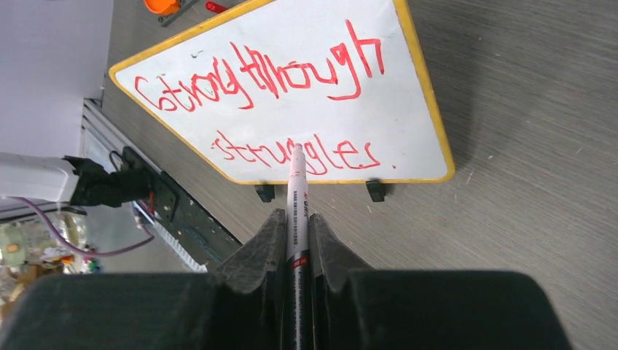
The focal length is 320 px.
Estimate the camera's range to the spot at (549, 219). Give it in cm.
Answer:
27.3 cm
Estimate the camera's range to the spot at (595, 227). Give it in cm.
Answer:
25.7 cm
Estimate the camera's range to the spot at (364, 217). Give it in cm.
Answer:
37.7 cm
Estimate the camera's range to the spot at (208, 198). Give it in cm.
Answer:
54.3 cm
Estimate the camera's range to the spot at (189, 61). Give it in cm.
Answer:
26.4 cm
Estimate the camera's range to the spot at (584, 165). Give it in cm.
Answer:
25.5 cm
